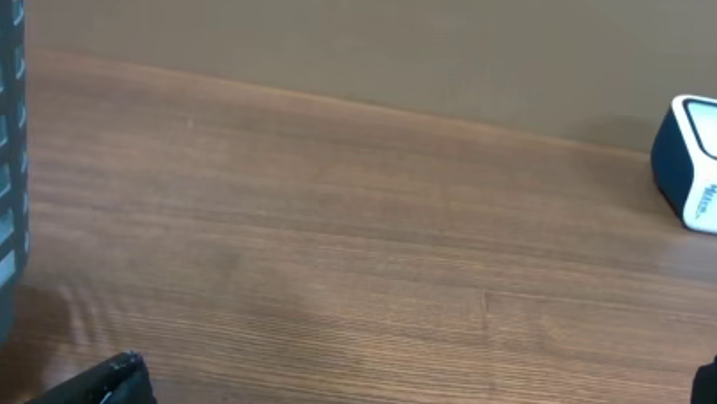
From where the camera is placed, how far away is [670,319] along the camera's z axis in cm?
38.2

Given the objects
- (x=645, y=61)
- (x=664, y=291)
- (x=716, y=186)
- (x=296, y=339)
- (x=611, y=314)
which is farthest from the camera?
(x=645, y=61)

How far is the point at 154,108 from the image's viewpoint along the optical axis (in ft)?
1.797

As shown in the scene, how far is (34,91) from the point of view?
546 mm

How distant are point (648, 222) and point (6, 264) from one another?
46.9 centimetres

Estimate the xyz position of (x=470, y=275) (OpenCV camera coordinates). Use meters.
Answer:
(0.079, 0.051, 0.399)

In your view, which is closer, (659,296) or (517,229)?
(659,296)

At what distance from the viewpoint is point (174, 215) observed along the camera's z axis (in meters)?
0.418

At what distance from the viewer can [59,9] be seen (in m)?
0.606

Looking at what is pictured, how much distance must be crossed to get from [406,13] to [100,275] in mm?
368

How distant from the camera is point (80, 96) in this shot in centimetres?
54.8

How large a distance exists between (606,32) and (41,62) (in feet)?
1.846

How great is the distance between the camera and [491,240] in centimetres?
43.7

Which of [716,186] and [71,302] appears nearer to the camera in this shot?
[71,302]

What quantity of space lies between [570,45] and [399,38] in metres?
0.176

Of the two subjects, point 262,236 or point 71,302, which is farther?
point 262,236

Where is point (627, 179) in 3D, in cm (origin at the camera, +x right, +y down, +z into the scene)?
(27.2, -2.2, 55.1)

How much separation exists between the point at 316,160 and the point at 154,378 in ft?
0.807

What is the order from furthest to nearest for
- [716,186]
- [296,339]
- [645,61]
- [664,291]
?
[645,61] > [716,186] > [664,291] > [296,339]

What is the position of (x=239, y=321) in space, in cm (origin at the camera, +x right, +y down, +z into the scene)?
(-6.6, 6.8, 34.1)

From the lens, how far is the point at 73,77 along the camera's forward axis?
58.3 cm

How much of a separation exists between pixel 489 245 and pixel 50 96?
1.332 feet

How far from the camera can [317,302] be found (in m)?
0.362
